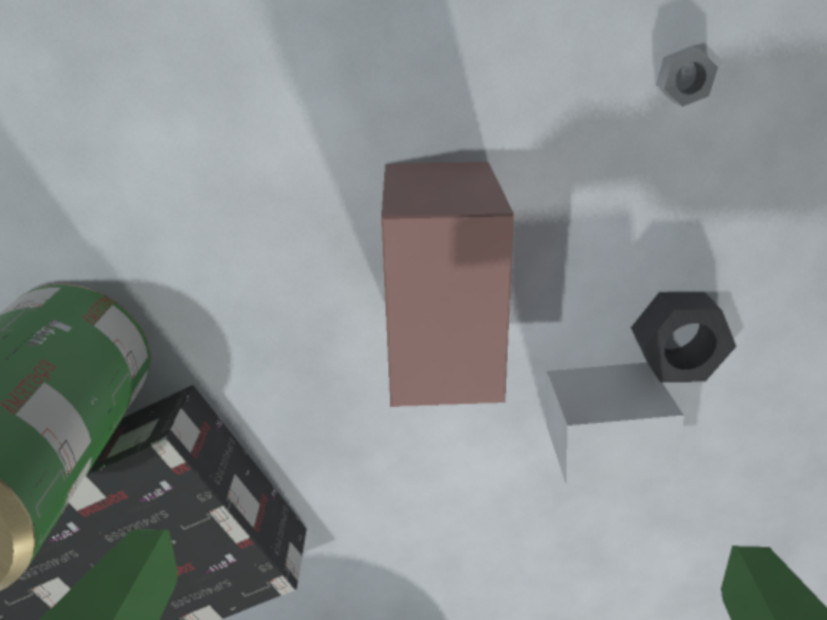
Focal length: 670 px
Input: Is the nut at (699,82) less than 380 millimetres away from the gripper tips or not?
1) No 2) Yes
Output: 2
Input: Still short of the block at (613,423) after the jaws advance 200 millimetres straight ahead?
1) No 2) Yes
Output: 1
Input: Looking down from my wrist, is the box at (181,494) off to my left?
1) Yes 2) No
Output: 1
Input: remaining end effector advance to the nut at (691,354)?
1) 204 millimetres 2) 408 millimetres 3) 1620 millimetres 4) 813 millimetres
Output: 1
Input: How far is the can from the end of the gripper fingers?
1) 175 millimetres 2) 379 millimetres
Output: 1
